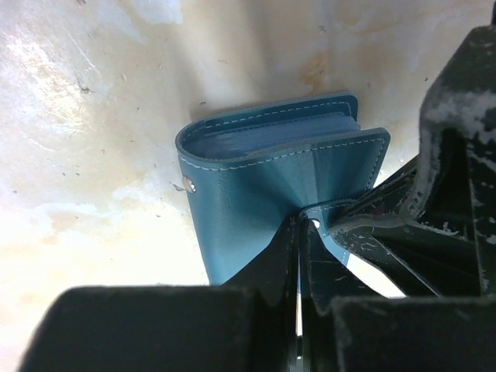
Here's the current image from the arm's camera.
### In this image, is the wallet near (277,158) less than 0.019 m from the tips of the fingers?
no

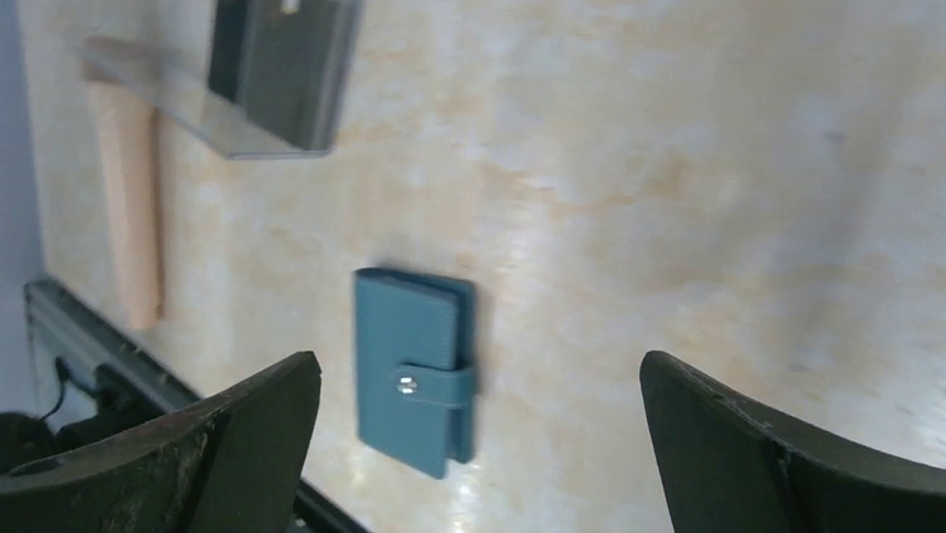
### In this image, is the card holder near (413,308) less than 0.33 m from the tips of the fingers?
yes

